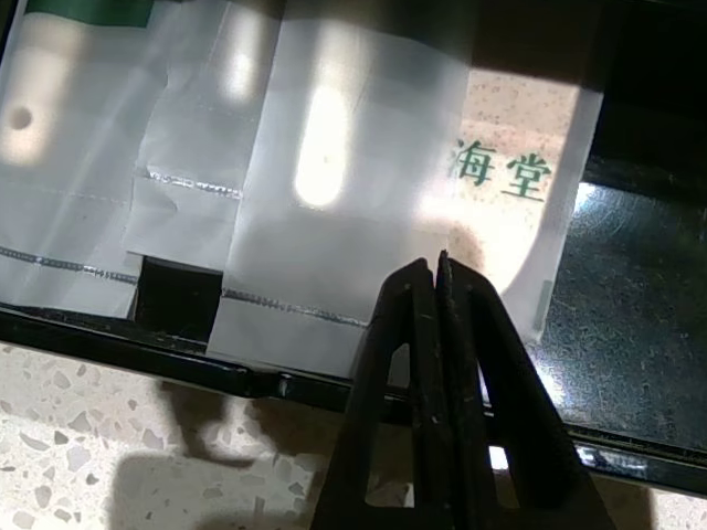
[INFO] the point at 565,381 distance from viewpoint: 149 mm
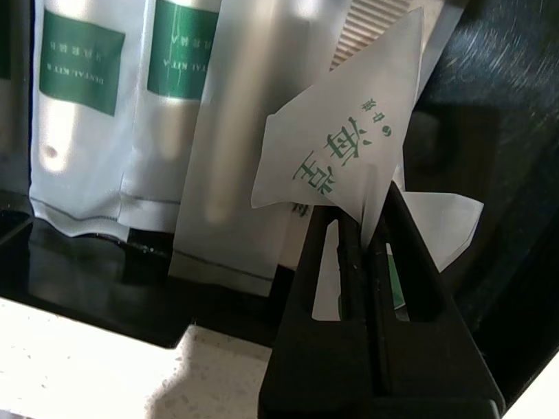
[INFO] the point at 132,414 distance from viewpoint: 252 mm
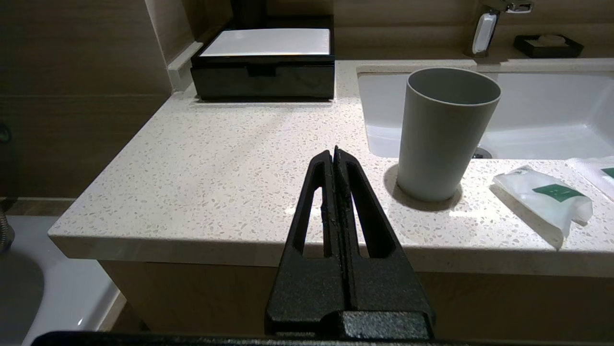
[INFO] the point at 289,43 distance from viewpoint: 498 mm
